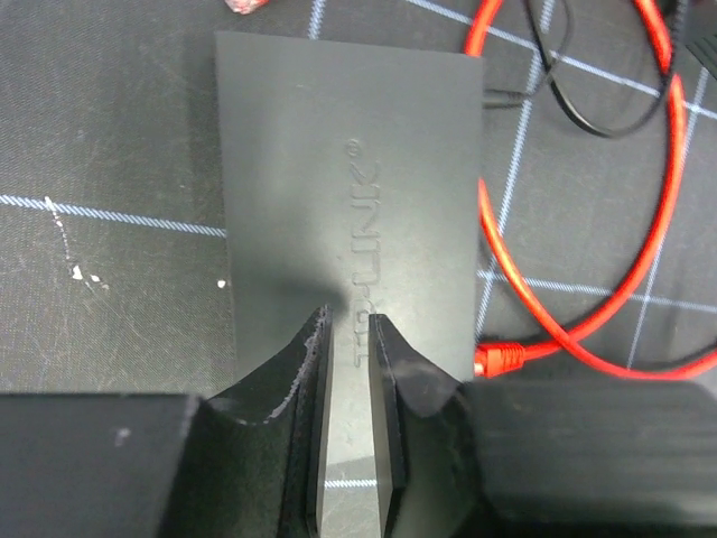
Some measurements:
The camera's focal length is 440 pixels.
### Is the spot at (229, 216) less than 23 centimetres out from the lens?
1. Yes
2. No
1

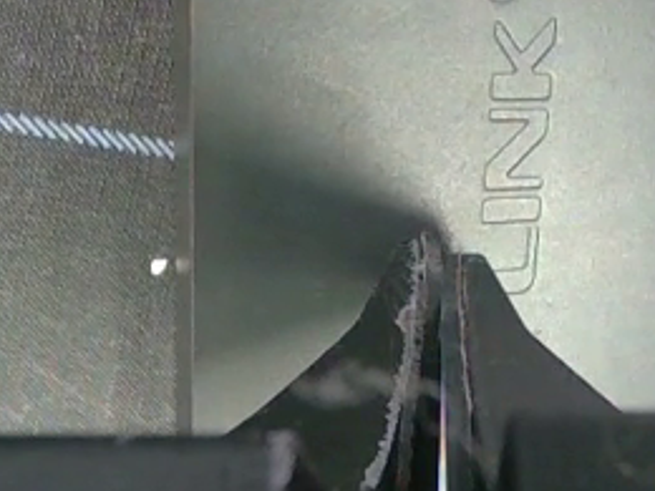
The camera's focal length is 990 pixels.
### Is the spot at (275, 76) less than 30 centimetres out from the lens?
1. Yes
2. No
1

